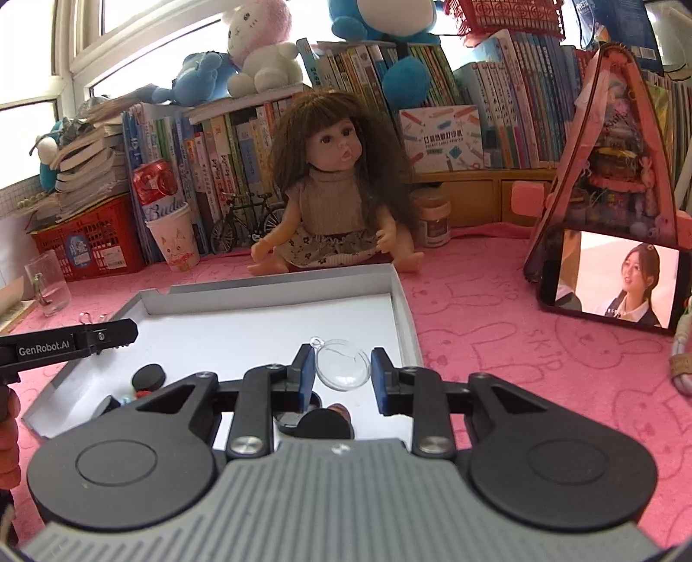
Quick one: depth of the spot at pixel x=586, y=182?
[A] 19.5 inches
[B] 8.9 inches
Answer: B
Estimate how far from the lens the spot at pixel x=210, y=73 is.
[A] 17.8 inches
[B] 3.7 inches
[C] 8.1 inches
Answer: A
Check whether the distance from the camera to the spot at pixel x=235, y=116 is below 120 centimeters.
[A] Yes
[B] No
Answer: A
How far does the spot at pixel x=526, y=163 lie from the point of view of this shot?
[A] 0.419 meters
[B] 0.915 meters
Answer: A
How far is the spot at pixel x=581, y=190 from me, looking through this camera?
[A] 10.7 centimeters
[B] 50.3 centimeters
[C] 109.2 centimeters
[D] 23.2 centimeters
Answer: D
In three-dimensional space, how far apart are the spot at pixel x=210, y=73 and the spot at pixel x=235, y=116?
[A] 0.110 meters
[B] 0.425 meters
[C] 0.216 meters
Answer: A
